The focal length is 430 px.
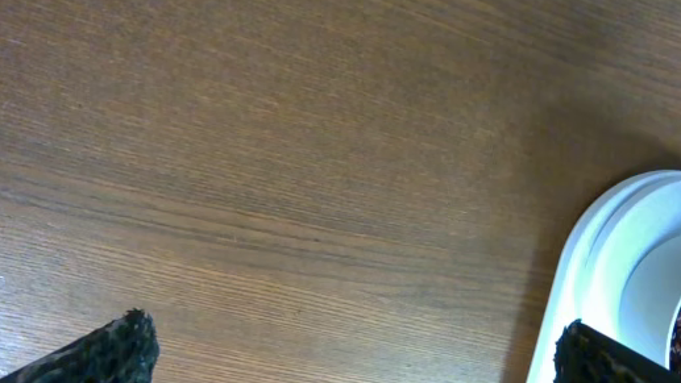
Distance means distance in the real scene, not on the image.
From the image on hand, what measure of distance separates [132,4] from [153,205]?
0.361 ft

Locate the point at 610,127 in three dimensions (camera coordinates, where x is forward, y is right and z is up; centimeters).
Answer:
(27.6, 18.2, 4.3)

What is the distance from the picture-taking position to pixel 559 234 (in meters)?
0.28

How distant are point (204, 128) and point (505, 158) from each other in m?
0.18

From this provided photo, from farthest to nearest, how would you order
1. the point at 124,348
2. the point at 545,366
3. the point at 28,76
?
the point at 545,366, the point at 28,76, the point at 124,348

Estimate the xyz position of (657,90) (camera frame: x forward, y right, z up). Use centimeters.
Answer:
(27.8, 21.7, 6.9)

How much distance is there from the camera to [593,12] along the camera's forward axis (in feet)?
0.88

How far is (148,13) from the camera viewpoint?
237mm

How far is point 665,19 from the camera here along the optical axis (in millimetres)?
275

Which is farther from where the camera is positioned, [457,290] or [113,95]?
[457,290]

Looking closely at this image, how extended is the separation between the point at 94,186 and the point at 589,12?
12.57 inches

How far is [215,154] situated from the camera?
24.7 centimetres

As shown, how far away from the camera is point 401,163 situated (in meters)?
0.26

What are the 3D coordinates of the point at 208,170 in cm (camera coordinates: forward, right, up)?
(24.8, -7.4, 1.2)

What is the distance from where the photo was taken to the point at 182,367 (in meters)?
0.25

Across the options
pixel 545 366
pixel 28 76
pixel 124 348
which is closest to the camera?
pixel 124 348

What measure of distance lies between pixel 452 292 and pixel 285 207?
12.0cm

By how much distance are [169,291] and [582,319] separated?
0.25 metres

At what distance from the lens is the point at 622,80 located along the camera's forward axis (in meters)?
0.27

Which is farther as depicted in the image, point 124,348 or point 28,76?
point 28,76

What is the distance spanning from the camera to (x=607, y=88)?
0.27 metres

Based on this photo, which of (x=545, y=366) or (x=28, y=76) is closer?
(x=28, y=76)

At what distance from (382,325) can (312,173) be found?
0.10m
